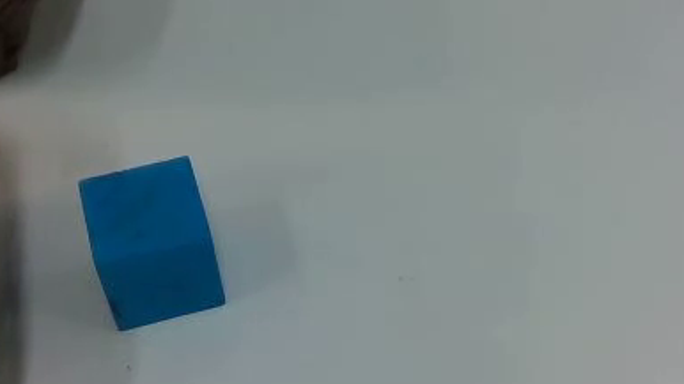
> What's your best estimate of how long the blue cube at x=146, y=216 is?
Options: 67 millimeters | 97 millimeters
67 millimeters
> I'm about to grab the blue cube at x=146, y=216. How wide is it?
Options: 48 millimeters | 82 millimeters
48 millimeters
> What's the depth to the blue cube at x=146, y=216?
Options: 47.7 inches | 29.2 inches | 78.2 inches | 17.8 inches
17.8 inches
